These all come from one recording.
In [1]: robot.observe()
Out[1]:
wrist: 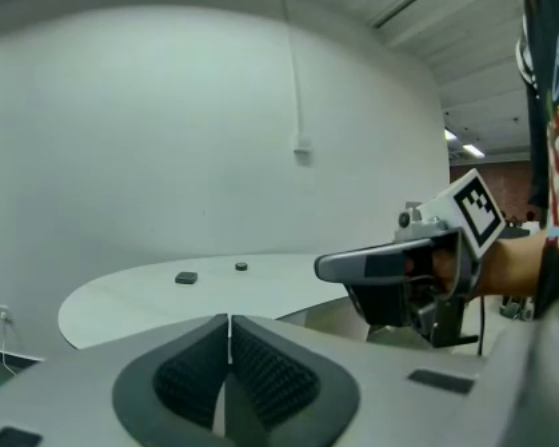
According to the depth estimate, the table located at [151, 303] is 45.5 centimetres from the camera.
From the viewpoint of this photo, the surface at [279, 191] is 105.6 centimetres away.
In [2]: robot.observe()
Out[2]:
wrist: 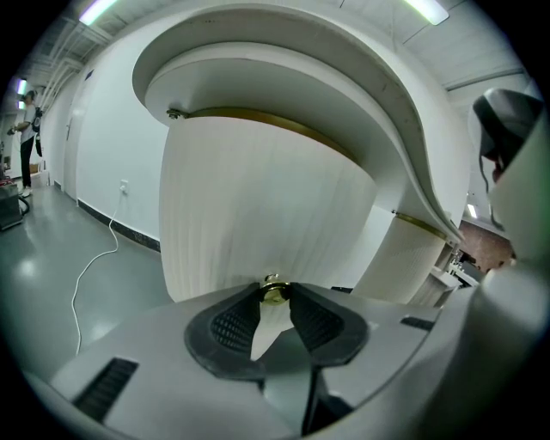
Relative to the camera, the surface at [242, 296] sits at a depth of 8.8 centimetres.
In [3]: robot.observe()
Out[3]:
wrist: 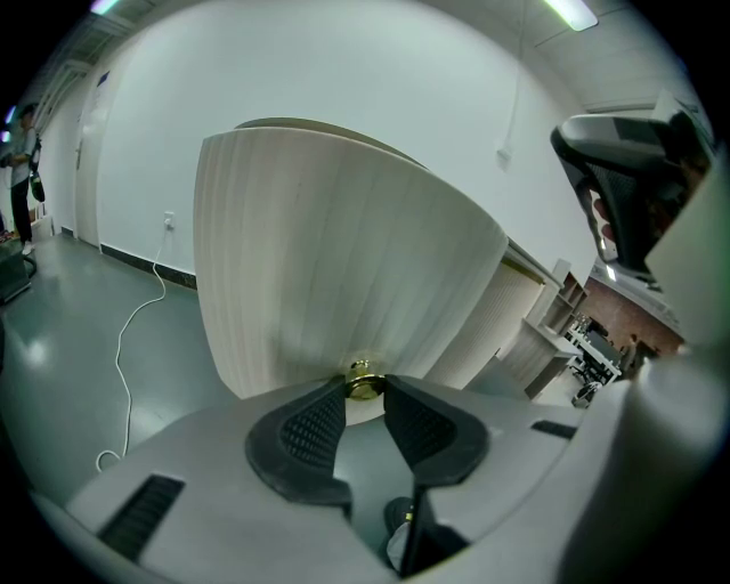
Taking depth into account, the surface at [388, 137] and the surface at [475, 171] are 48.3 centimetres apart.
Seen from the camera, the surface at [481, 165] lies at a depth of 68.6 centimetres.
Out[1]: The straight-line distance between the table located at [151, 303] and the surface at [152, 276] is 20.6 centimetres.
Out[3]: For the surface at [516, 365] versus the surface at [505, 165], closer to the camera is the surface at [505, 165].
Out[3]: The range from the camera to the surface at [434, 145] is 64.8 centimetres.
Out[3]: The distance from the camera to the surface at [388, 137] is 63.1 centimetres.
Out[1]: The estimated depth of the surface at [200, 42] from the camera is 78.9 centimetres.
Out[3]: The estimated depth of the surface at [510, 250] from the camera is 36.0 centimetres.
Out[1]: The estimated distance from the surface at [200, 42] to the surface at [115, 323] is 130.6 centimetres.
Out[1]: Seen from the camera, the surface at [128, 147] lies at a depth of 71.4 centimetres.
